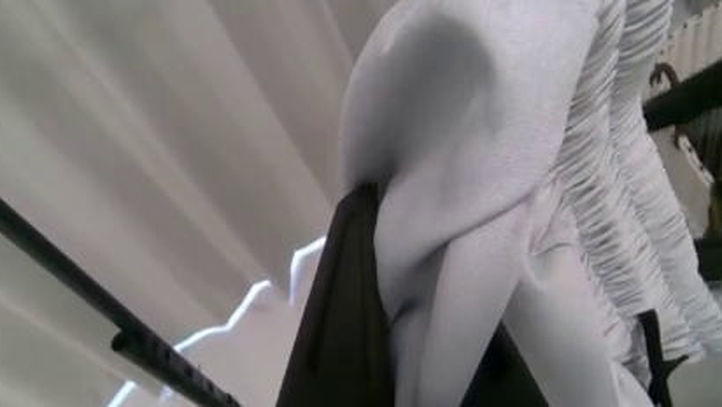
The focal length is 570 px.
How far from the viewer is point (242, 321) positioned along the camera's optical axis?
1.483 m

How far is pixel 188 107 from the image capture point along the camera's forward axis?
44.72 inches

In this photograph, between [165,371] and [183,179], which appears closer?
[165,371]

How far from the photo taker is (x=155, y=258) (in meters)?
1.272

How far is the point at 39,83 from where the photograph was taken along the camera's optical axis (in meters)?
0.959

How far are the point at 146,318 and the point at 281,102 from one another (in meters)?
0.627

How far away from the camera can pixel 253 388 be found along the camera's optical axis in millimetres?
1353

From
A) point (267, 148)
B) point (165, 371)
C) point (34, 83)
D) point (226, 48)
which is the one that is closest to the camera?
point (165, 371)

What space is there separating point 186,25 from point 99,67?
0.578 ft

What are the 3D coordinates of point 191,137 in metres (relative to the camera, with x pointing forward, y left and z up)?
(1.167, 0.349, 0.135)

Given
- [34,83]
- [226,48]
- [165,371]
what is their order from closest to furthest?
[165,371], [34,83], [226,48]

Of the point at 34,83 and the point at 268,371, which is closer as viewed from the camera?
the point at 34,83

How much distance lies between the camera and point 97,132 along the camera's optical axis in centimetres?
105.9

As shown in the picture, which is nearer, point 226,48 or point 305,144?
point 226,48

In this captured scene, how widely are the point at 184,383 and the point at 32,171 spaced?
0.605 metres

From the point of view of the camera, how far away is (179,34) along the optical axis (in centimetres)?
105.1

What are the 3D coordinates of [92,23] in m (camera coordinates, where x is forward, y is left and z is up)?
(0.954, 0.458, 0.306)

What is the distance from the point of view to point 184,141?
3.789 ft

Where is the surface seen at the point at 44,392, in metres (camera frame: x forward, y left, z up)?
(1.300, 0.752, -0.450)

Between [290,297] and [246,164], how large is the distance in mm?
396

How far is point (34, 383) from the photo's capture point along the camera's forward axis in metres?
1.272

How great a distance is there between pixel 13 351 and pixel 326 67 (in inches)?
36.54

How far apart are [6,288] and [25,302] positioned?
2.00 inches
